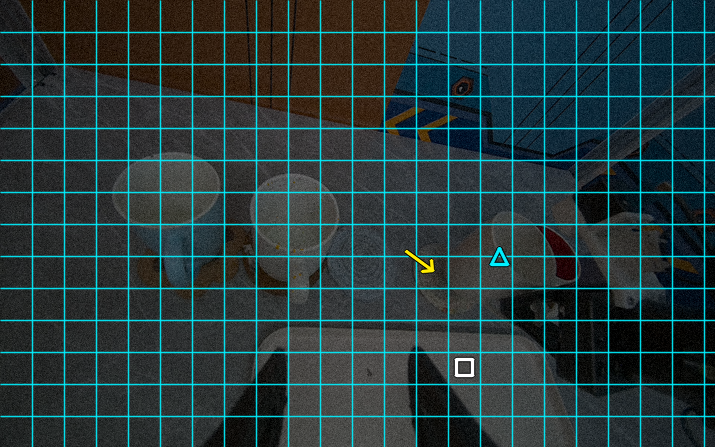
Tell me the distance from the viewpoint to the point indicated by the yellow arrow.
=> 381 mm
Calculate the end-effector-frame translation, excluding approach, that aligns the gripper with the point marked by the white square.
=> Right by 151 mm / down by 214 mm
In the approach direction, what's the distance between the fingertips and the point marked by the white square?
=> 143 mm
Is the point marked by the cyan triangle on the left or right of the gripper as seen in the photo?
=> Right
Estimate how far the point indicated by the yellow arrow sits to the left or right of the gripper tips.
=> Right by 132 mm
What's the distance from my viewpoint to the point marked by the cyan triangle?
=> 257 mm
